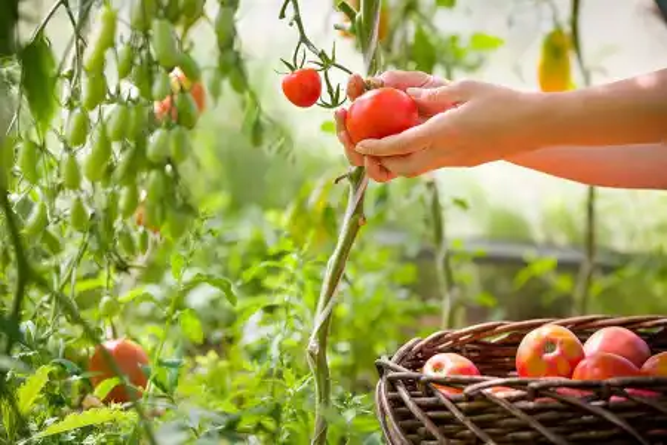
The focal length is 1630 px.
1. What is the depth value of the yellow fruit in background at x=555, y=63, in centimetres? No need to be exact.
It's 242 centimetres away.
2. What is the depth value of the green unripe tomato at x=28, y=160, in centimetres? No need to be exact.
It's 162 centimetres away.
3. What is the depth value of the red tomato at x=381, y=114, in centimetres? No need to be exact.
It's 166 centimetres away.
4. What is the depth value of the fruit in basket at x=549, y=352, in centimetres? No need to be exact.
It's 165 centimetres away.
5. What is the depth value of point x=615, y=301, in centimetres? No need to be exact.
It's 326 centimetres away.
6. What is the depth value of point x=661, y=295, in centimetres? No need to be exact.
It's 318 centimetres away.
